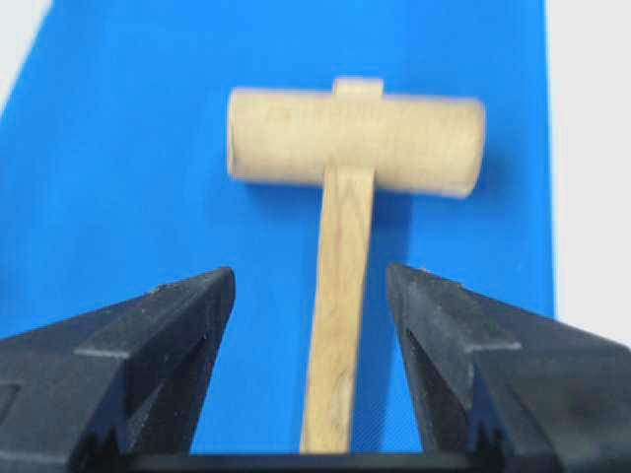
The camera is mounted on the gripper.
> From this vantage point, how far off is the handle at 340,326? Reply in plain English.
About 258 mm.
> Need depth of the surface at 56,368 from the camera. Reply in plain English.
80 mm, roughly.
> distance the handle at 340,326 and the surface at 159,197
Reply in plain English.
About 116 mm.
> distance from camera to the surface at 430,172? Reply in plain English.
The camera is 278 mm from the surface at 430,172.
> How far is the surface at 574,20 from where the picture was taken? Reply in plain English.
It's roughly 339 mm from the lens.
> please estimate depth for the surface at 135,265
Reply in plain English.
Estimated at 298 mm.
